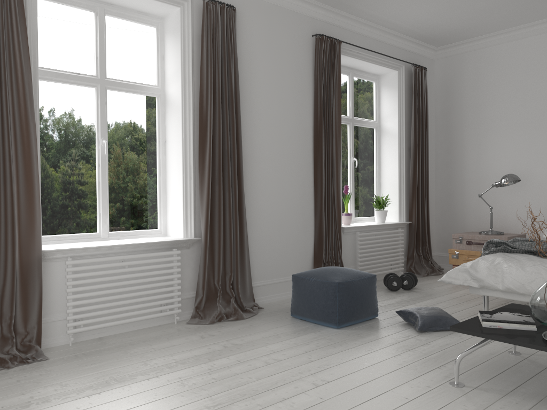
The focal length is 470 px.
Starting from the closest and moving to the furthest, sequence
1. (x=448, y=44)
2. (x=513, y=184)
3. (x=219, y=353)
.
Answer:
(x=219, y=353) < (x=513, y=184) < (x=448, y=44)

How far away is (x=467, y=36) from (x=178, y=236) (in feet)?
14.7

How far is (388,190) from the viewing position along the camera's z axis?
6.20 metres

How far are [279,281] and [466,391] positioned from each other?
2.41 meters

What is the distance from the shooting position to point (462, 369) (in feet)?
9.09

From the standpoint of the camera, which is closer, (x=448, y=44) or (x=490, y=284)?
(x=490, y=284)

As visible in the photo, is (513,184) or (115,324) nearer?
(115,324)

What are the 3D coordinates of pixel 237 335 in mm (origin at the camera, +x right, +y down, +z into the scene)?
(-262, 962, 3487)

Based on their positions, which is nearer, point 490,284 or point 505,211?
point 490,284

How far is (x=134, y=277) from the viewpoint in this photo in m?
3.68

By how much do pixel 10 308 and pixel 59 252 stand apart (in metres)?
0.46

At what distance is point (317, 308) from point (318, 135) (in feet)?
6.51

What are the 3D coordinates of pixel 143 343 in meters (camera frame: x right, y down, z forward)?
(-0.91, 0.97, 3.33)

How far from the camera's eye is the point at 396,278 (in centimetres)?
501

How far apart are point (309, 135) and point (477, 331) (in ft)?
9.64

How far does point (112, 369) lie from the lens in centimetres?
282

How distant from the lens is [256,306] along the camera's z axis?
4.24 metres

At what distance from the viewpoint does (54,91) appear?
11.9 ft

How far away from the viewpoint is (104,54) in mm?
3834

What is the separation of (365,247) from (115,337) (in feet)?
9.72

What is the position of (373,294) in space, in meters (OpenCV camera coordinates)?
(0.81, 0.72, 3.83)

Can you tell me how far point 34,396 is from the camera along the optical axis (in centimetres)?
245

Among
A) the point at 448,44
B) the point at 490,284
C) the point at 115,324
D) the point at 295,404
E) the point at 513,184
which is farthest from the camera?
the point at 448,44
